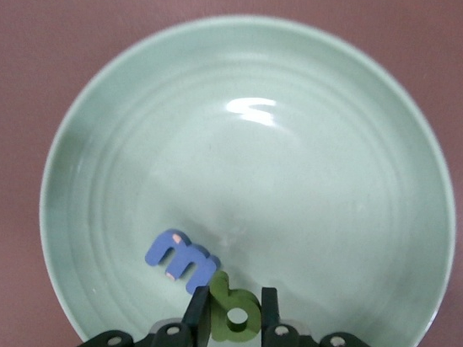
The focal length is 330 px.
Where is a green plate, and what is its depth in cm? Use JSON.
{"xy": [320, 115], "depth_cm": 16.5}
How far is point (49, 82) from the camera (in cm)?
18.0
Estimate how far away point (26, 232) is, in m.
0.195
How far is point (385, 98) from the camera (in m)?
0.144
